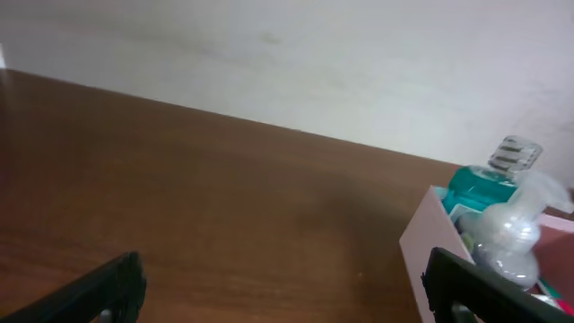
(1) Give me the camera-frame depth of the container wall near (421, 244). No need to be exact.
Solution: 33 centimetres, roughly.
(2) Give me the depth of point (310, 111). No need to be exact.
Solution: 62 centimetres, roughly.
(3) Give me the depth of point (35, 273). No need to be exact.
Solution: 25 centimetres, roughly.
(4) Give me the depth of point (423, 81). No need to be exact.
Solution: 58 centimetres, roughly.
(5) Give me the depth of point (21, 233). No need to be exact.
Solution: 28 centimetres, roughly.
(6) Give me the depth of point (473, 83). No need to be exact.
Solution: 58 centimetres, roughly.
